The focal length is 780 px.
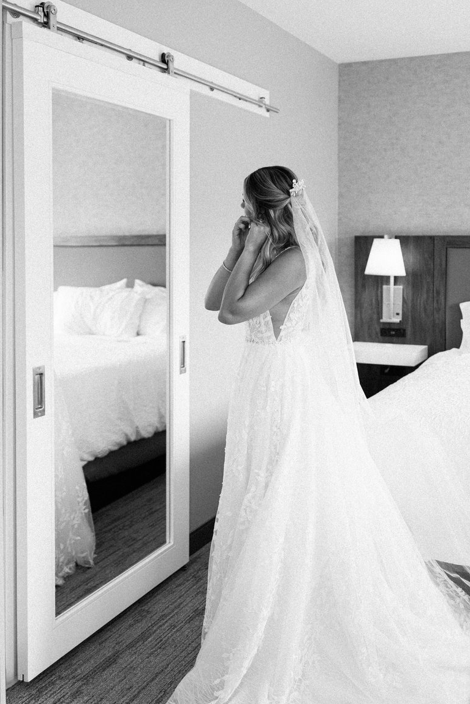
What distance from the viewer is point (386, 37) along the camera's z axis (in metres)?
4.69

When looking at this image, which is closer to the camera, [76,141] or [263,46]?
[76,141]

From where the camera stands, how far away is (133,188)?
10.0 feet

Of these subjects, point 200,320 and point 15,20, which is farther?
point 200,320

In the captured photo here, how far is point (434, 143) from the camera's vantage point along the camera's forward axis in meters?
5.16

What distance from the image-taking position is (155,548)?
3319mm

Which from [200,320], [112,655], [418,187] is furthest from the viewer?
[418,187]

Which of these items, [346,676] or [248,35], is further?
[248,35]

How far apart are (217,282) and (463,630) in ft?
4.79

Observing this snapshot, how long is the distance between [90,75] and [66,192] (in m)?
0.44

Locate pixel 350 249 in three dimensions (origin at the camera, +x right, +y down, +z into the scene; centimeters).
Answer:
(82, -73, 553)

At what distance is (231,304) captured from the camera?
102 inches

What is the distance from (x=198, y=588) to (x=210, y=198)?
1.80 metres

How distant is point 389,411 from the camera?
341 cm

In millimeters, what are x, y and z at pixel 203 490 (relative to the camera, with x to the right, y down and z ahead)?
(-155, 677, 3827)

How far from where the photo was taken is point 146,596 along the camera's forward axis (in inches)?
129

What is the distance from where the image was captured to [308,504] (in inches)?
97.7

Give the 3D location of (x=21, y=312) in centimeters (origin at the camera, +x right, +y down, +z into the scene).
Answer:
(-67, -12, 248)

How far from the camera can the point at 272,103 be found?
4.42m

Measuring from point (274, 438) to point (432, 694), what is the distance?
88cm

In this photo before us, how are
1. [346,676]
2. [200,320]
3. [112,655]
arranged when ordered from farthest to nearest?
[200,320] → [112,655] → [346,676]

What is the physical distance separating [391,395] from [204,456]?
3.12ft

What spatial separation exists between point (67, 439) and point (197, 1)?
2.12 m
